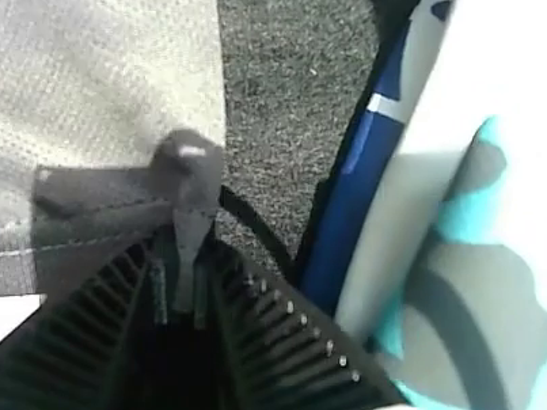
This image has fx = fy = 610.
Checking: how far is the grey shirt near [6, 61] from my camera right now? Answer: 123 mm
What depth would a depth sensor at the camera report for the spot at pixel [284, 261]? Answer: 154 mm
The spot at pixel [219, 3] is how far from the camera? Answer: 132 mm
How far off is the spot at pixel [103, 278] from whoever took this picture? Answer: 115 mm
Taking depth into account, what's the distance between the spot at pixel [101, 201] and the spot at pixel [524, 114]? Answer: 85 mm
Would you say the spot at pixel [524, 114] lies more than 50 mm from where the camera is? (yes/no) Answer: Yes
Depth to the spot at pixel [101, 201], please. Answer: 134 mm
Estimate how far from the lens the spot at pixel [30, 159] is. Answer: 129 mm
